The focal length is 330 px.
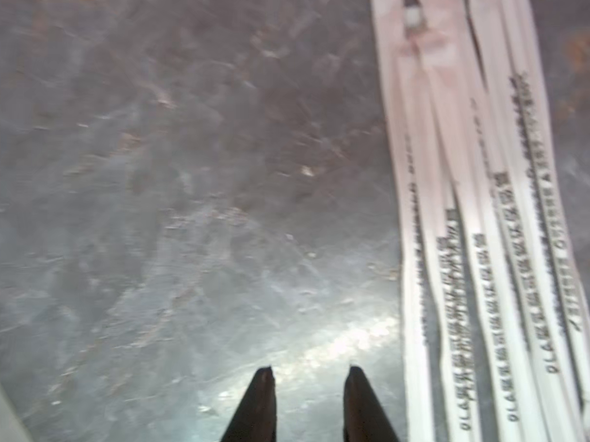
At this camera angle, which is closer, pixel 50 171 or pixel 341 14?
pixel 341 14

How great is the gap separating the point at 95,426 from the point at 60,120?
0.556 ft

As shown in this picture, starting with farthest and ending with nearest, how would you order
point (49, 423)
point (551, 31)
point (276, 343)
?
point (49, 423)
point (276, 343)
point (551, 31)

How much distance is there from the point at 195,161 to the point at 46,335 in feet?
0.45

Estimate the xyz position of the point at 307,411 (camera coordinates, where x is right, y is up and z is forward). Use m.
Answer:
(0.007, -0.097, 0.183)

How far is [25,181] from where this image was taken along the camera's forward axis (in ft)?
0.62

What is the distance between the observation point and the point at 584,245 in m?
0.14

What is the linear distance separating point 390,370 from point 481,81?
138mm

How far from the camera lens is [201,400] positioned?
19.3 centimetres

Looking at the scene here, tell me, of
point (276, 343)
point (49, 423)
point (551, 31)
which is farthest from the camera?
point (49, 423)

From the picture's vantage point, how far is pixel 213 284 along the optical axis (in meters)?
0.18

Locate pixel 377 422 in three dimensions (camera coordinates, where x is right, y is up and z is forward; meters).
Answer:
(0.019, -0.042, 0.074)

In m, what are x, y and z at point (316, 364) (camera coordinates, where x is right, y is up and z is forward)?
(0.012, -0.071, 0.177)

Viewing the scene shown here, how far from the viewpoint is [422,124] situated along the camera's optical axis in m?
0.14

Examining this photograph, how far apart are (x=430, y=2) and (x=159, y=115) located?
13.8cm

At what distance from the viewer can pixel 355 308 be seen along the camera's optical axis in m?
0.17

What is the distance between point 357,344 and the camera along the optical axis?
17.1cm

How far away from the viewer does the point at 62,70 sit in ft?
0.57

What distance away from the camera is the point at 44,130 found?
7.11 inches

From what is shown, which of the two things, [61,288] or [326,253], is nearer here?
[326,253]

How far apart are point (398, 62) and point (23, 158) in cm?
20.6

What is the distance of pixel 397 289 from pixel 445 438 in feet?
0.26

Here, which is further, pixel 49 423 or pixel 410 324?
pixel 49 423
